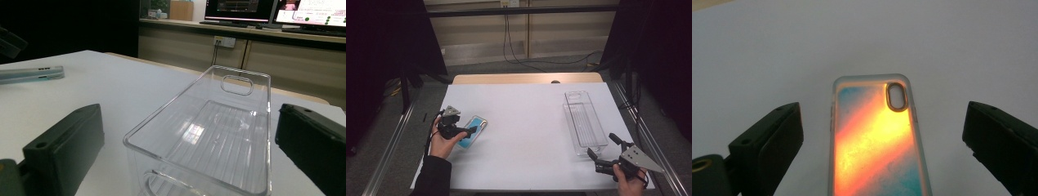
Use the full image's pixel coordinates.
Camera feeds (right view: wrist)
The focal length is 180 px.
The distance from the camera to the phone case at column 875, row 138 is 157 millimetres.
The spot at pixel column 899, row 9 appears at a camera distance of 249 millimetres.
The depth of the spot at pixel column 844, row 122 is 164 millimetres.
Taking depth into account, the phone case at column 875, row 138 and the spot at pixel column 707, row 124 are 156 millimetres apart.
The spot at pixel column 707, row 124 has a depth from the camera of 162 millimetres.
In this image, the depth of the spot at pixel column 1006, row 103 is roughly 177 millimetres.
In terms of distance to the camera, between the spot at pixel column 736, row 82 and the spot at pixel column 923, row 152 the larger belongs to the spot at pixel column 736, row 82.
